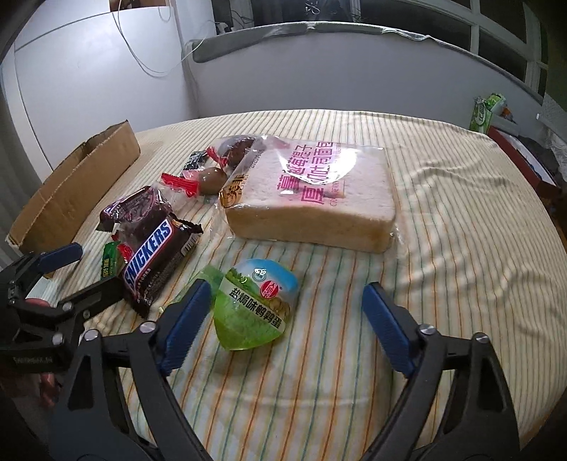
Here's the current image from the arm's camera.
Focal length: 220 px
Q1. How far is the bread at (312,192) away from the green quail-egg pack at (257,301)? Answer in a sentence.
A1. The real-world distance between the bread at (312,192) and the green quail-egg pack at (257,301) is approximately 7 cm.

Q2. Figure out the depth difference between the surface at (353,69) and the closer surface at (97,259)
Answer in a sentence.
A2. The front-to-back separation from the surface at (97,259) back to the surface at (353,69) is 40 cm.

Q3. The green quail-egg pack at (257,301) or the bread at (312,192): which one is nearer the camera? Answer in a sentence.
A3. Of the green quail-egg pack at (257,301) and the bread at (312,192), nearest the camera position is the green quail-egg pack.

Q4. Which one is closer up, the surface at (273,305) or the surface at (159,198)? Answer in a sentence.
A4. Looking at the surface at (273,305) and the surface at (159,198), the camera sits closer to the surface at (273,305).

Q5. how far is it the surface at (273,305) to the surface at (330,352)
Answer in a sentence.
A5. The distance of the surface at (273,305) from the surface at (330,352) is about 4 cm.

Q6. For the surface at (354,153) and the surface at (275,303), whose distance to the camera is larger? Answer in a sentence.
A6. In this photo, of the surface at (354,153) and the surface at (275,303), the more distant one is the surface at (354,153).

